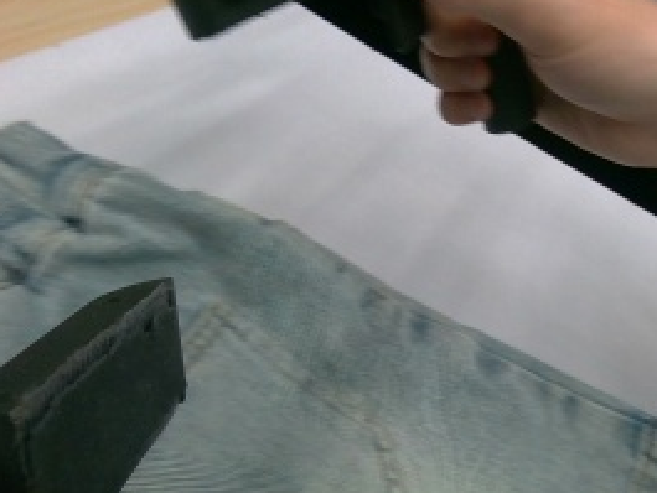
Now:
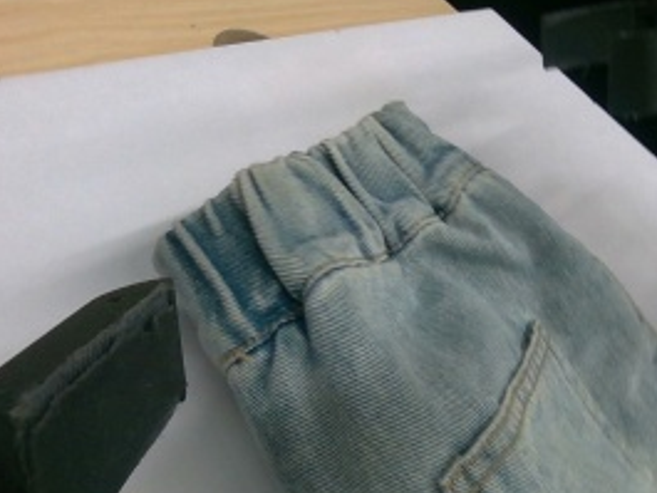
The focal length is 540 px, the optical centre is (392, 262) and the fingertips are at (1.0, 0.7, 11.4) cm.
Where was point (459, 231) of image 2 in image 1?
[97, 237]
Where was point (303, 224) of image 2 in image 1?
out of view
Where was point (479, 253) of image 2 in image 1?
[125, 254]
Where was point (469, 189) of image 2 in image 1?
[96, 194]
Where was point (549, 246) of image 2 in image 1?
[204, 227]
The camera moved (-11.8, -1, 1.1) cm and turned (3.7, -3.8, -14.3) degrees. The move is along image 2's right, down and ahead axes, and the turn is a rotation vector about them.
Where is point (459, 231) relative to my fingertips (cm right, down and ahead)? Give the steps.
Match in image 1: (97, 237)
Lens distortion: small
With the camera's turn undone = (97, 237) rotated by (-3.7, 3.8, 14.3) degrees = (153, 207)
Disparity in x = 153 - 459 = -306 px
Pixels from centre = 153 - 392 = -239 px
Depth = (focal length * move right - pixels from centre * move ahead) / disparity = (540 * (-11.8) - (-239) * 1.1) / (-306) = (-6372 - (-262.9)) / (-306) = -6109.1 / (-306) = 20.0 cm
Right of the camera = (x - centre x) * depth / focal length = (459 - 392) * 20.0 / 540 = 2.5 cm
Down from the camera = (y - centre y) * depth / focal length = (231 - 262) * 20.0 / 540 = -1.1 cm
Offset = (right, down, depth) - fingertips = (2.5, -1.1, 20.0) - (1.0, 0.7, 11.4) = (1.5, -1.8, 8.6) cm
Is that point where the fingertips would close? no
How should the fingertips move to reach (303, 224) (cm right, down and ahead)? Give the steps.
Match in image 1: out of view, so can't triangulate
Depth: about 16.6 cm
Right of the camera = (x - centre x) * depth / focal length = (303 - 392) * 16.6 / 540 = -2.7 cm
Down from the camera = (y - centre y) * depth / focal length = (224 - 262) * 16.6 / 540 = -1.2 cm
Offset = (right, down, depth) - fingertips = (-2.7, -1.2, 16.6) - (1.0, 0.7, 11.4) = (-3.7, -1.9, 5.2) cm
Is that point where the fingertips would close? no
